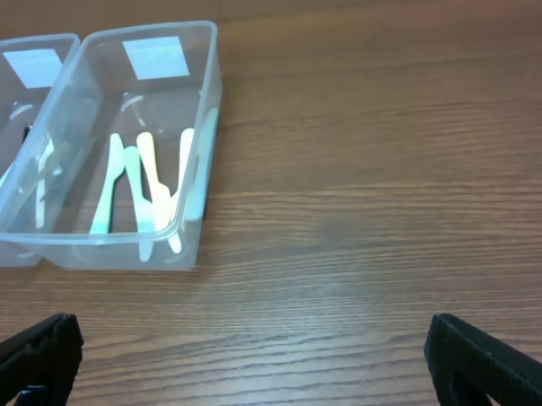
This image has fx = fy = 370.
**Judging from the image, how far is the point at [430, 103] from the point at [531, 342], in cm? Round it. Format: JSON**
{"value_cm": 30}

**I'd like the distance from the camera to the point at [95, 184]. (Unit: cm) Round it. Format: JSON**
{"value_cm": 46}

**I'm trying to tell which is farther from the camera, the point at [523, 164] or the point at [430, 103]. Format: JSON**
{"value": "point at [430, 103]"}

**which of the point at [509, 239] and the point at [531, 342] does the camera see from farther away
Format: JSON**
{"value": "point at [509, 239]"}

